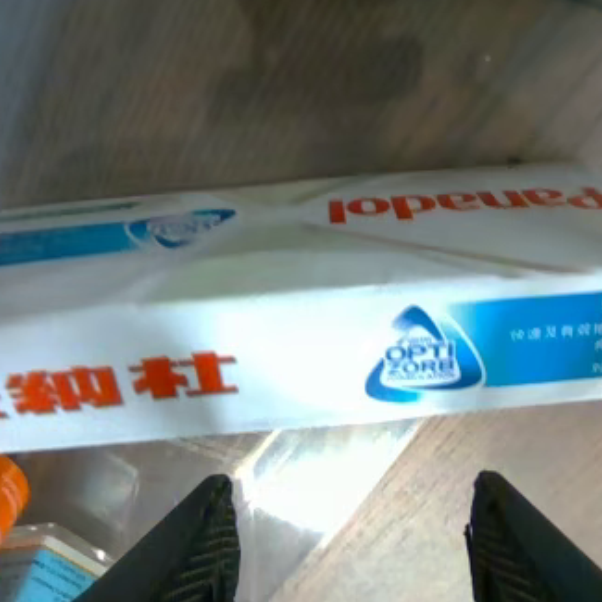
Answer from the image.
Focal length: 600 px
Input: Checking: how far is the white red-lettered box at <367, 299> from my camera right now in cm? Round it. Use a full sentence.
Output: The scene depth at the white red-lettered box at <367, 299> is 8 centimetres.
Input: Is the robot's tool lined up with the white red-lettered box at <367, 299>, allowing 1.7 centimetres of error?
Output: no
